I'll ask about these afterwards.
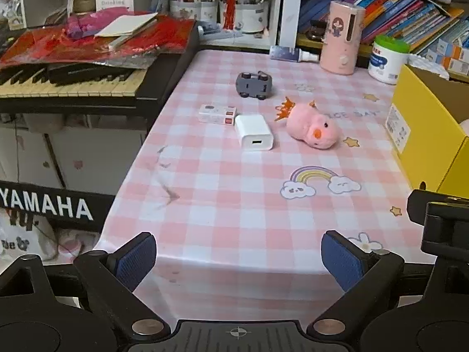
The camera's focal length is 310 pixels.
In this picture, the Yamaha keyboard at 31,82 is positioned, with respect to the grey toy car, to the left.
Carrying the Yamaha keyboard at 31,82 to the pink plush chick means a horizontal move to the right in the frame.
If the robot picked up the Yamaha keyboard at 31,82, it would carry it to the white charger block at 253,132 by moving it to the right in the frame.
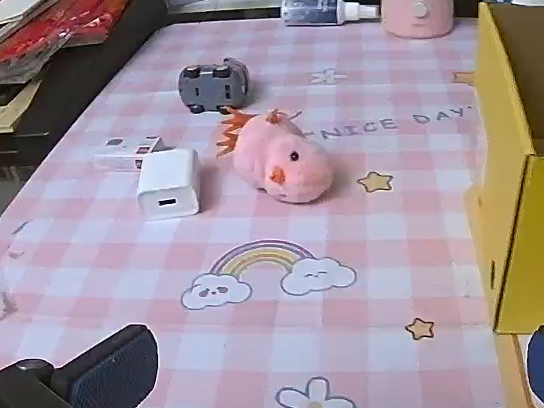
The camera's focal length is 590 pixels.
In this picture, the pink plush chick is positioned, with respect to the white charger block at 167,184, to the right.
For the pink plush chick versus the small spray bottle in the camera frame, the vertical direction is down.
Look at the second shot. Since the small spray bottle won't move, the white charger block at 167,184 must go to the right in the image to meet it.
